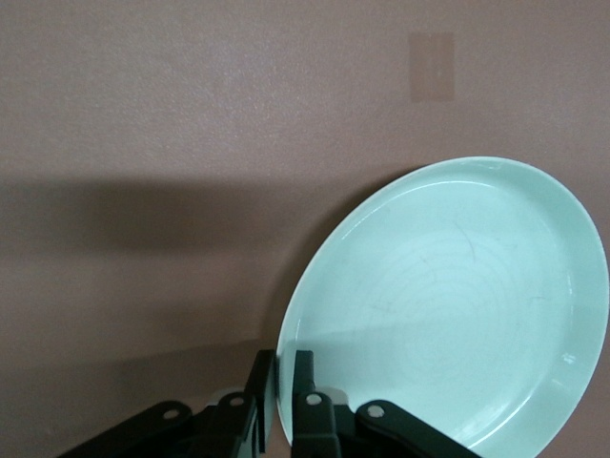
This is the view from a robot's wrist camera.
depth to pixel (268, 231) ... 6.2 inches
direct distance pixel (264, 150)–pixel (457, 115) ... 3.6 inches
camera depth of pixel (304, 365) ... 5.7 inches
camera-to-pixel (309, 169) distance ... 6.2 inches
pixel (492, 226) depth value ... 6.8 inches
